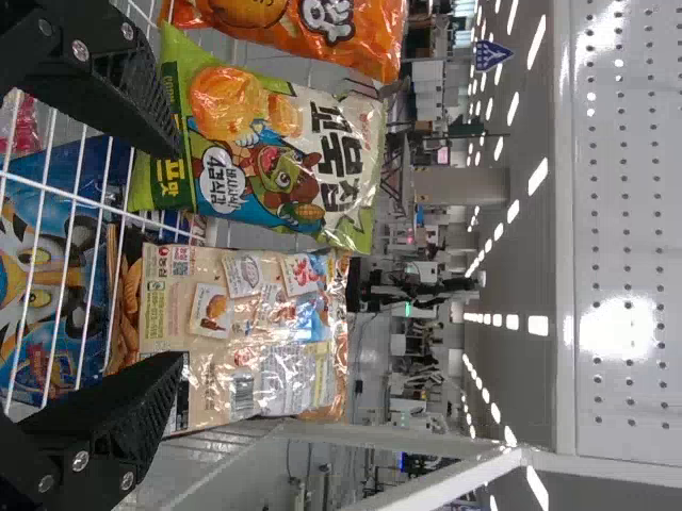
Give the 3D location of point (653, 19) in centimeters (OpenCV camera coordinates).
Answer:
(29.0, -22.1, 39.3)

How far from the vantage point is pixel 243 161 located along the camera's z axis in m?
0.35

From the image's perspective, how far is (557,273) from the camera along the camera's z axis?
36.7 cm

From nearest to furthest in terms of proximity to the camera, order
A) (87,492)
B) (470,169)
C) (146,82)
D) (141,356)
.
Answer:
1. (87,492)
2. (146,82)
3. (141,356)
4. (470,169)

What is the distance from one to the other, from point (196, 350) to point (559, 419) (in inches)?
11.96

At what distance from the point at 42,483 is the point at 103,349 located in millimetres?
352

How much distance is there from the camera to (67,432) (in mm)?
91

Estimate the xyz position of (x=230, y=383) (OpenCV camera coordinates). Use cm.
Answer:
(-9.0, 10.2, 32.6)

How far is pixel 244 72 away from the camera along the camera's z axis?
361 millimetres

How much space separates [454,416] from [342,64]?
21.595 ft

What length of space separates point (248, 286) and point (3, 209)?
0.24 metres

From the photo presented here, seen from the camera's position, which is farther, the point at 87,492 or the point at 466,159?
the point at 466,159

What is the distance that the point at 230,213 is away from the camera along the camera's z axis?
0.36 meters

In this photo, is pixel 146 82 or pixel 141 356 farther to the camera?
pixel 141 356

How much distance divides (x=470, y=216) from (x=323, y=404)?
609.6cm

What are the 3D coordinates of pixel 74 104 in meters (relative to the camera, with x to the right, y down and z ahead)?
(-0.080, -0.044, 0.123)

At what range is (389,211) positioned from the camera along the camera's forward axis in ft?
19.75

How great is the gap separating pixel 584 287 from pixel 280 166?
28.3 centimetres

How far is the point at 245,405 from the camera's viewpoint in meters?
0.33

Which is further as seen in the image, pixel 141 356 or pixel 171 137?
pixel 141 356

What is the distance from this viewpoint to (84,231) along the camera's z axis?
1.269ft

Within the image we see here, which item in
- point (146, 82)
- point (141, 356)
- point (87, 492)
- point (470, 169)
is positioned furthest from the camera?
point (470, 169)

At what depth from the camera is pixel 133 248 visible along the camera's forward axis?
32.6cm
